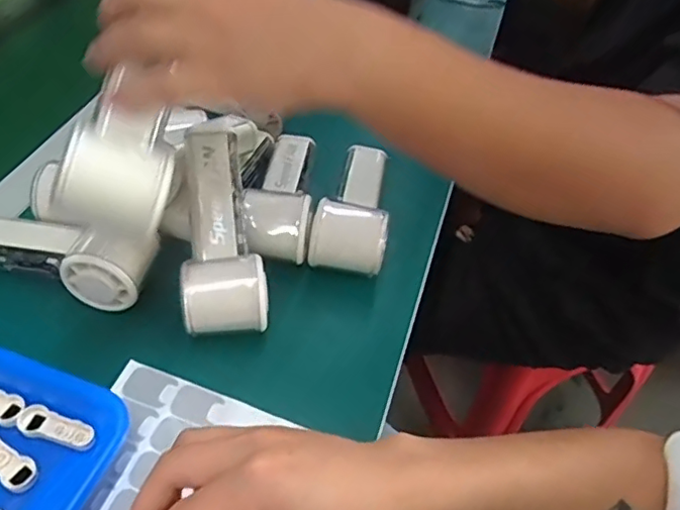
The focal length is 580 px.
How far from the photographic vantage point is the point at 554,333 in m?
0.722

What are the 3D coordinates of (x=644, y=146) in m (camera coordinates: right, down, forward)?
(0.187, -0.067, 0.367)

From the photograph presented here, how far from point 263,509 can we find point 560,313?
0.544 meters

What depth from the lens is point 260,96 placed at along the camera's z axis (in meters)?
0.326

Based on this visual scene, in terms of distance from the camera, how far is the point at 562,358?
2.440 feet

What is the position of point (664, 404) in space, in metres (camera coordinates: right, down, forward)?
(0.780, 0.361, 1.418)

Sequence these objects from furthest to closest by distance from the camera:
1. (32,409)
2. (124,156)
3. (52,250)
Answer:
1. (52,250)
2. (32,409)
3. (124,156)

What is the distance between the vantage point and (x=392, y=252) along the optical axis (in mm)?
515

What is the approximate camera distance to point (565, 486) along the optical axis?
0.346 m

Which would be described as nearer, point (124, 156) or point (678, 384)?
point (124, 156)

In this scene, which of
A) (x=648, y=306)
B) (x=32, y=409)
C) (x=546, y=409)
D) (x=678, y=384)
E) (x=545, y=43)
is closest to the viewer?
(x=32, y=409)

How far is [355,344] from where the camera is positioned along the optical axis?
45.6 cm

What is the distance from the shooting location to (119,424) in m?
0.362

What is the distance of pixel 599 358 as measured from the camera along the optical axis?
729 millimetres

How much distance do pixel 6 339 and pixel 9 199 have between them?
11.5 centimetres

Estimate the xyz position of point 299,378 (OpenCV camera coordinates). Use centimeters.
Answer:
(-3.1, 9.4, 44.1)

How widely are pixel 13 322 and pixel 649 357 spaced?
686 mm

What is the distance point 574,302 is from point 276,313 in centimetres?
41.2

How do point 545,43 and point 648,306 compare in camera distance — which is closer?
point 648,306

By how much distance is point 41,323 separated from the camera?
44.3 cm

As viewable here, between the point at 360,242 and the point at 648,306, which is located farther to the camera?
the point at 648,306

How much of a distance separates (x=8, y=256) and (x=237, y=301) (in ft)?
0.631

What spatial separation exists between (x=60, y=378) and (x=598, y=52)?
770mm
